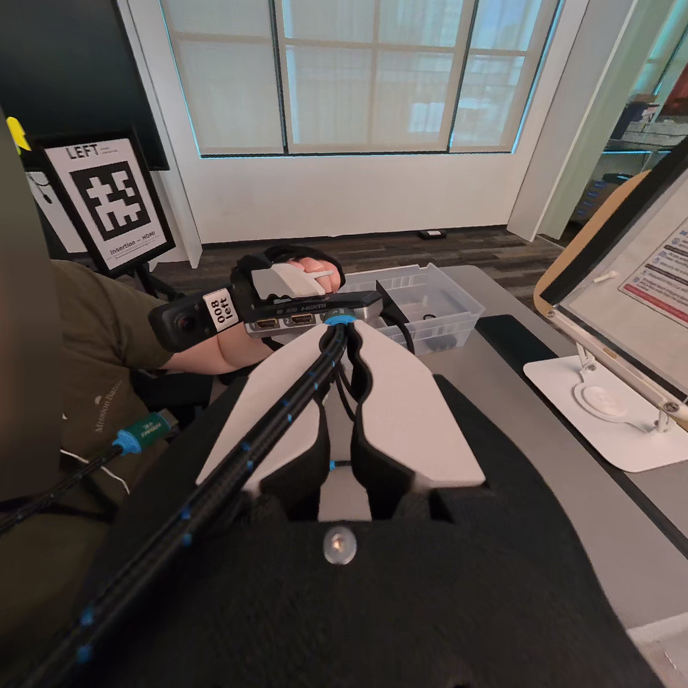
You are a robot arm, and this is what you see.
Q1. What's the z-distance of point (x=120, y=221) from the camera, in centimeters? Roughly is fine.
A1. Looks like 74 centimeters.

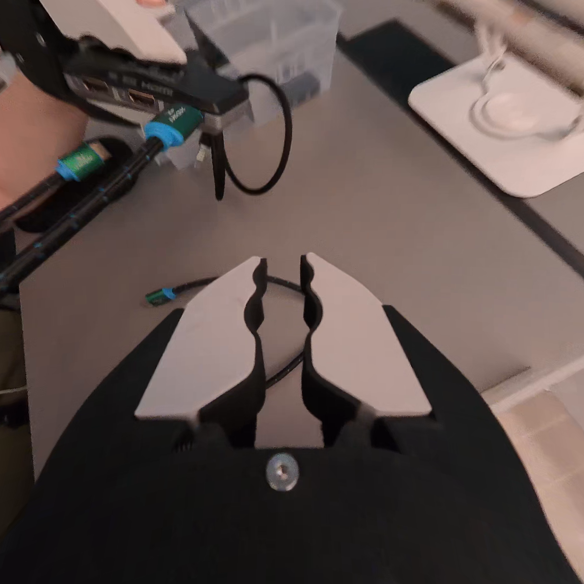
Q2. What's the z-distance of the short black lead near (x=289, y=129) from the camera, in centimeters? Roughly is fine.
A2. Looks like 31 centimeters.

